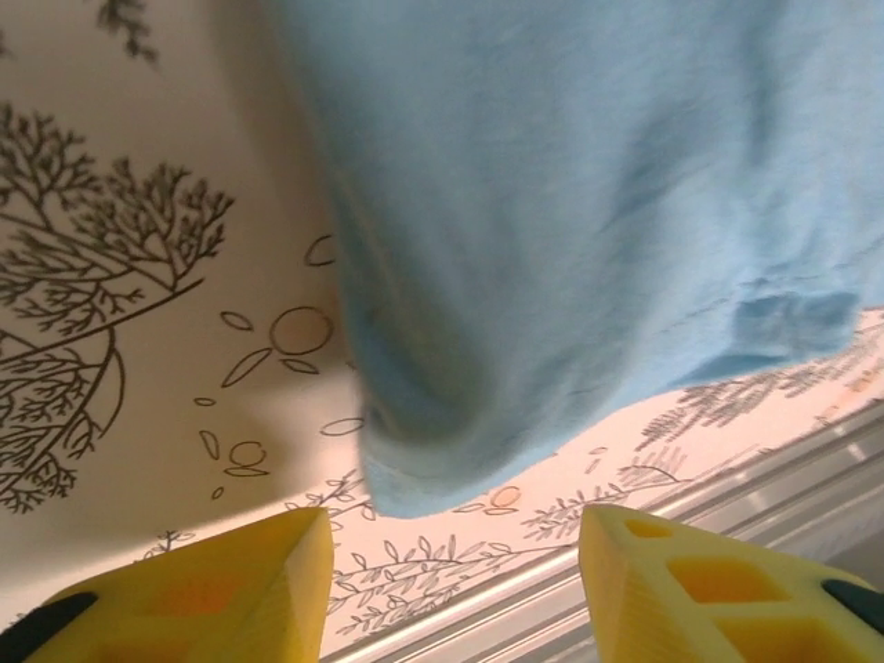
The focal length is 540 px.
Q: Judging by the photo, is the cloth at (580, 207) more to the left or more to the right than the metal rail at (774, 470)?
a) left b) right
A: a)
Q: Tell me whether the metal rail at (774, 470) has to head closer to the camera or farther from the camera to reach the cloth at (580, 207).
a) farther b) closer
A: b)
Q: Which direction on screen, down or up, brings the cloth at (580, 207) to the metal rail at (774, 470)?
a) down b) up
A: a)
